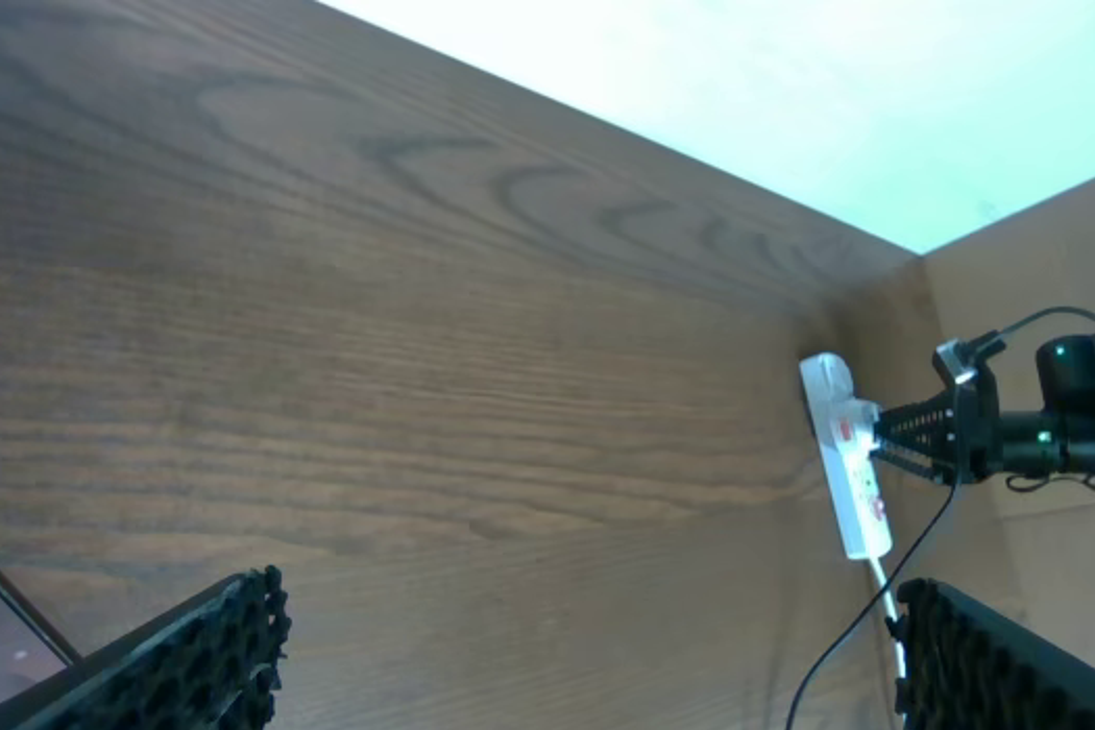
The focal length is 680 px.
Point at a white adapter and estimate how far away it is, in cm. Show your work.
Pixel: (845, 416)
Opposite edges: (828, 354), (882, 555)
Size in the image = √((882 - 828)² + (555 - 354)²) = 208 px
Actual size ≈ 20.7 cm
Depth = focal length × actual size / size in the image = 680 × 20.7 / 208 = 67.7 cm
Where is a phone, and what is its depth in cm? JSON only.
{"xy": [3, 649], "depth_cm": 24.6}
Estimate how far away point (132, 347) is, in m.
0.310
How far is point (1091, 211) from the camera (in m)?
0.901
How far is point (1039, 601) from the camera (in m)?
0.907
